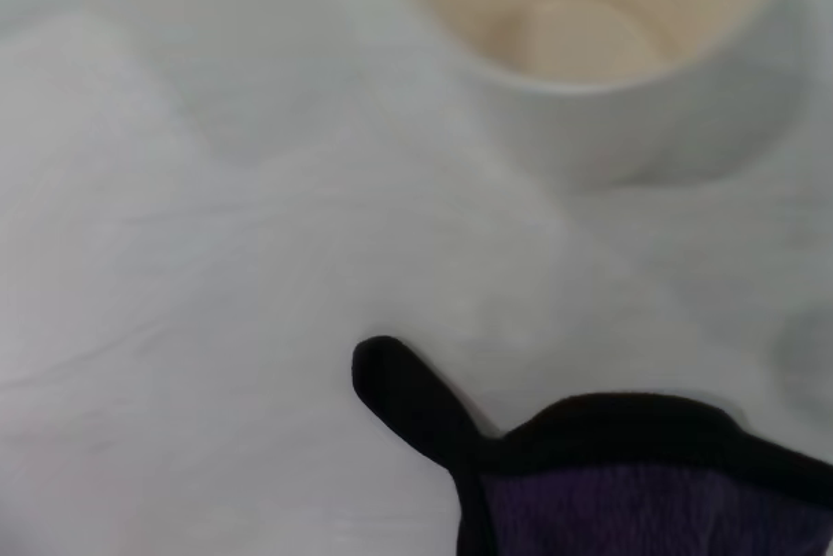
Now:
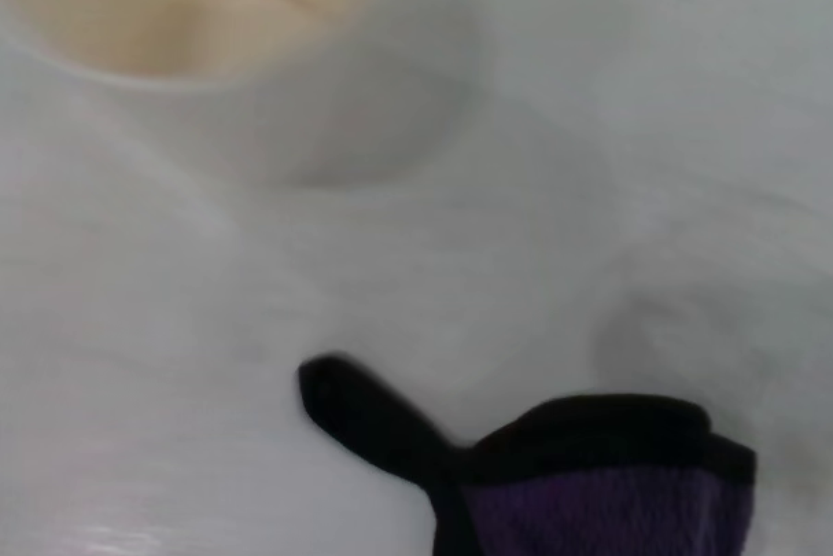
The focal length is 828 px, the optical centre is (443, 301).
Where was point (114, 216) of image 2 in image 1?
[451, 208]
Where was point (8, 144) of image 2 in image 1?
[358, 144]
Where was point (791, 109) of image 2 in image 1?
out of view
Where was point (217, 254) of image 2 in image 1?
[545, 244]
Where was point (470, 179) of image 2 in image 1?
[803, 166]
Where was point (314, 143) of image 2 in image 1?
[641, 134]
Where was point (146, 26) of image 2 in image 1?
[482, 30]
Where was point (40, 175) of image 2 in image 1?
[385, 171]
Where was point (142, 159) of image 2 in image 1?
[476, 155]
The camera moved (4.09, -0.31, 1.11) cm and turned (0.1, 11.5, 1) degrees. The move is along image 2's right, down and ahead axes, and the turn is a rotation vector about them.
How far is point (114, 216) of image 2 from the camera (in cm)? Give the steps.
In image 1: (451, 208)
Lens distortion: small
Without the rotation = (451, 208) rotated by (-0.1, -11.5, -1) degrees = (281, 209)
Shift in x = 281 - 114 = 167 px
Pixels from centre = 281 - 443 = -162 px
Depth = (focal length * move right - pixels from centre * move ahead) / shift = (828 * 4.09 - (-162) * 1.11) / 167 = (3386.52 - (-179.82)) / 167 = 3566.34 / 167 = 21.4 cm
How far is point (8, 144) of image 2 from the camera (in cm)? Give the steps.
In image 1: (358, 144)
Lens distortion: small
Without the rotation = (358, 144) rotated by (-0.1, -11.5, -1) degrees = (181, 142)
Shift in x = 181 - 8 = 173 px
Pixels from centre = 181 - 443 = -262 px
Depth = (focal length * move right - pixels from centre * move ahead) / shift = (828 * 4.09 - (-262) * 1.11) / 173 = (3386.52 - (-290.82)) / 173 = 3677.34 / 173 = 21.3 cm
